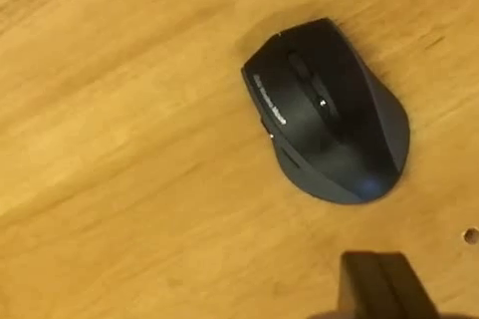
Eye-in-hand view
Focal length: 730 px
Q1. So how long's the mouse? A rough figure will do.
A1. 10 cm end to end.

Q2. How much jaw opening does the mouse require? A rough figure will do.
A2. It measures about 7 cm.

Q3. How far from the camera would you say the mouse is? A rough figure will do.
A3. 37 cm from the camera.

